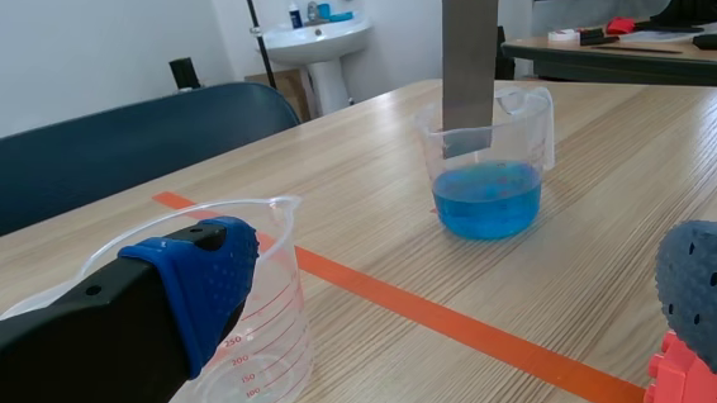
(1) width of the blue liquid? (in inches) Number only.
Solution: 2.9
